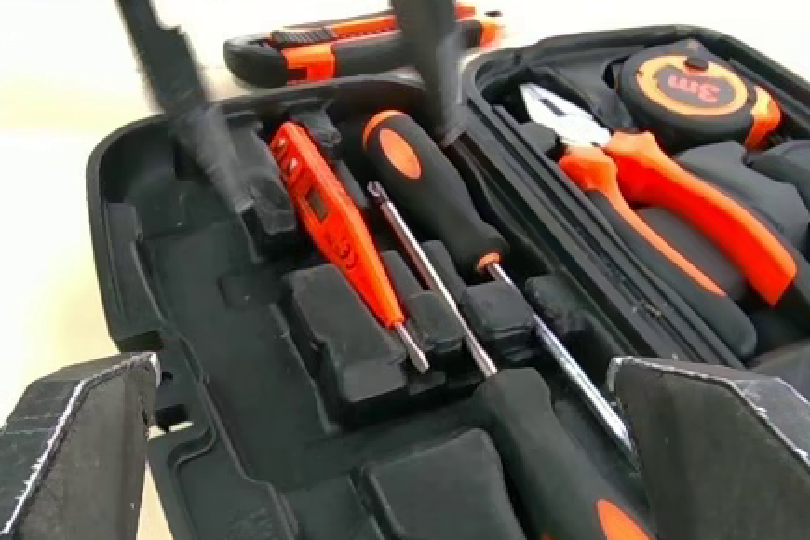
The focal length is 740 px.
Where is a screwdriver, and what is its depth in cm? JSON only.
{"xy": [328, 211], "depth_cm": 24.8}
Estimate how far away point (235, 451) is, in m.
0.198
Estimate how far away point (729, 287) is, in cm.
24.3
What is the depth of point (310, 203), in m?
0.256
